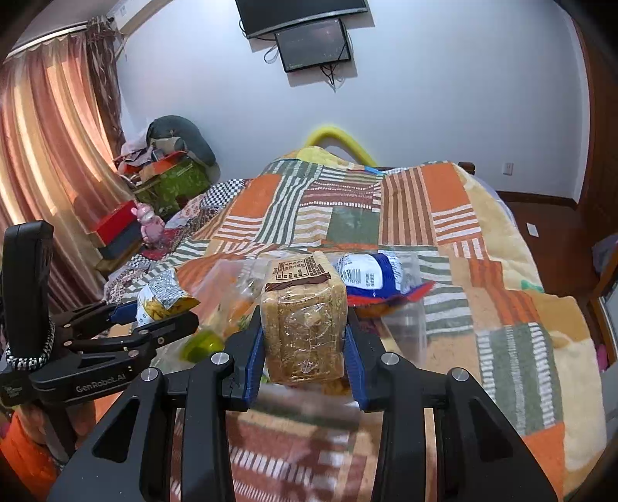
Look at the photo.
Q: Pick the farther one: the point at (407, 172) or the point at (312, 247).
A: the point at (407, 172)
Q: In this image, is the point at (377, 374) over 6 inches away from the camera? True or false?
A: false
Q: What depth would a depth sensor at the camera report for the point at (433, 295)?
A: 9.9 inches
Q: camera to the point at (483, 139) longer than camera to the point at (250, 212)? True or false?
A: true
